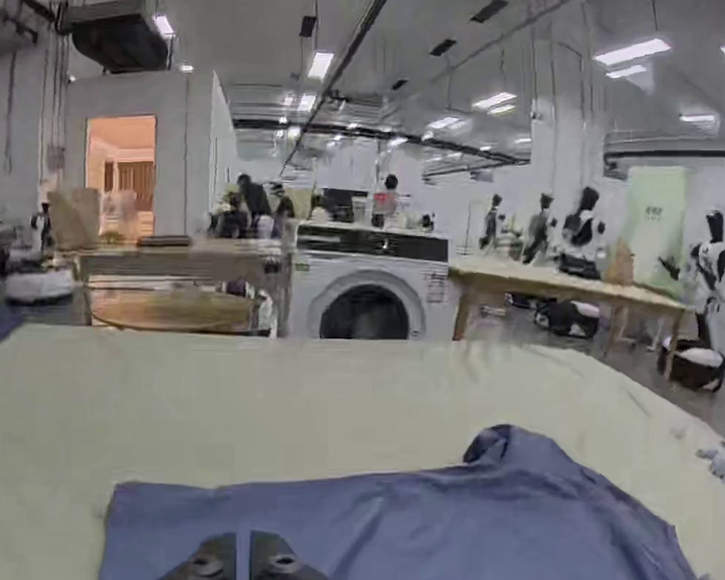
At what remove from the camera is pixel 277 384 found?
719mm

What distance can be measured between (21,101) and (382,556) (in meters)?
6.751

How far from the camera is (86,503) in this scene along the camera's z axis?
1.034ft

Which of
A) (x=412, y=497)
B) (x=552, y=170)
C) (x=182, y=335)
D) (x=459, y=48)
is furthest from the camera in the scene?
(x=459, y=48)

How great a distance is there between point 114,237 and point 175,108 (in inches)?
196.03

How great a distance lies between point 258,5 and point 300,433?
879.1cm

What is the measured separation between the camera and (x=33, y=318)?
2.652 m

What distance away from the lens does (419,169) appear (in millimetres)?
8522

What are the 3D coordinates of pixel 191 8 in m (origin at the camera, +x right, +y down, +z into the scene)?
(-2.807, -5.668, 6.553)

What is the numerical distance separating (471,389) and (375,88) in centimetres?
955.5

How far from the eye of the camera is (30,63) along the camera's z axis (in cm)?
409.5

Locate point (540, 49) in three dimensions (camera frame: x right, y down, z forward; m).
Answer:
(3.277, -4.059, 6.180)

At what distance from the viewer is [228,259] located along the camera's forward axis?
4.825 feet

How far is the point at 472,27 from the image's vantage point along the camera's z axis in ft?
25.470

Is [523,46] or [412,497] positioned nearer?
[412,497]

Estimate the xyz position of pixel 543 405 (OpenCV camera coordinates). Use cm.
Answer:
(37.7, 21.4, 79.1)

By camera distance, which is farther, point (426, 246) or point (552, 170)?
point (552, 170)

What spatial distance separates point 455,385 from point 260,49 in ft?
30.691

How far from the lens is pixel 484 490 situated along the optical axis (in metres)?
0.465

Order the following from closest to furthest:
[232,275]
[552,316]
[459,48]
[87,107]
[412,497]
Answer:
[412,497], [232,275], [552,316], [87,107], [459,48]

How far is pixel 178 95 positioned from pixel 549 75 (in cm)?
592.6

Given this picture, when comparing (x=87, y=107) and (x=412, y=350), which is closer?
(x=412, y=350)

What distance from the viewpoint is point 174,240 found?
5.035 ft
